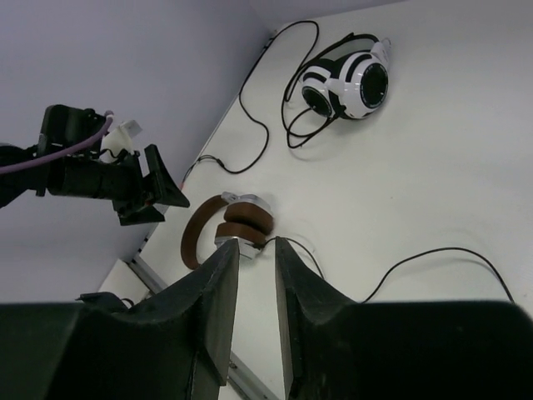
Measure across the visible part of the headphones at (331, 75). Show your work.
True span ≈ 14.9 cm
Edge pixels: (298, 74), (387, 78)
Span in pixels = sqrt((387 - 298)^2 + (78 - 74)^2) = 89 px
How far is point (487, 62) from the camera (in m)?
0.453
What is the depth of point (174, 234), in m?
0.720
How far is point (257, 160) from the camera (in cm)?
66.3
